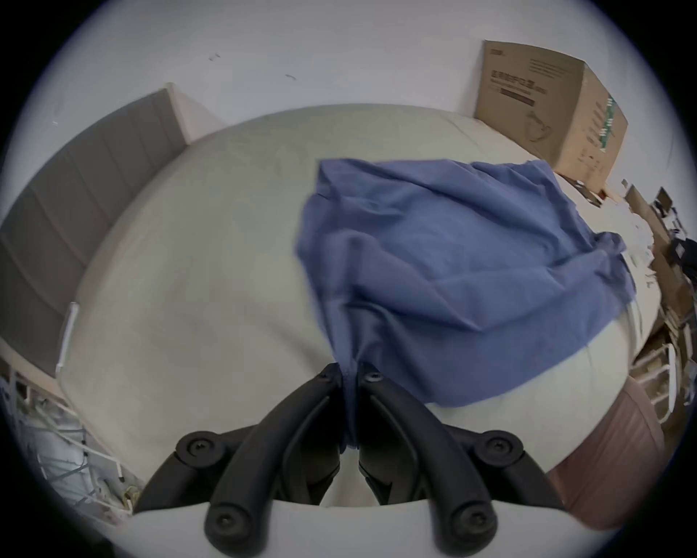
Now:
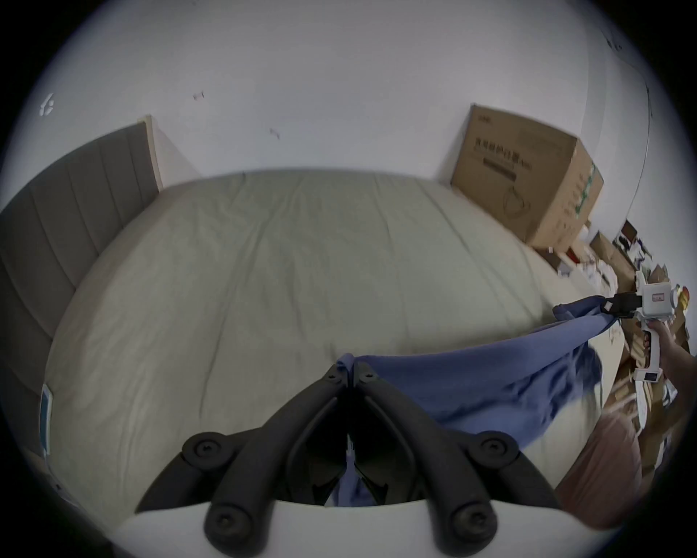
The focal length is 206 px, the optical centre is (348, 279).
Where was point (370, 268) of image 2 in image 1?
[383, 147]
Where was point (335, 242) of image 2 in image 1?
[351, 136]
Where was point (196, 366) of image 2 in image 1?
[208, 219]
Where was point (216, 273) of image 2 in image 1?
[239, 165]
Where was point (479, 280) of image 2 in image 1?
hidden
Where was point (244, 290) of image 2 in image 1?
[263, 167]
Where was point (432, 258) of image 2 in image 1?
[447, 147]
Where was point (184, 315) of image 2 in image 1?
[205, 194]
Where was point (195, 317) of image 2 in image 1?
[216, 191]
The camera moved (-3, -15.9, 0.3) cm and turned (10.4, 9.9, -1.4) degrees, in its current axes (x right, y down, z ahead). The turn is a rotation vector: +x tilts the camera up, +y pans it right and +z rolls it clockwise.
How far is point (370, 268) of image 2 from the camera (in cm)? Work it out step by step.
Same point in image 1: (383, 147)
Lens distortion: too large to triangulate
Estimated depth ≈ 37.4 cm
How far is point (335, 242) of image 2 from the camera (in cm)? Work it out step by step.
Same point in image 1: (351, 136)
Lens distortion: too large to triangulate
Estimated depth ≈ 41.8 cm
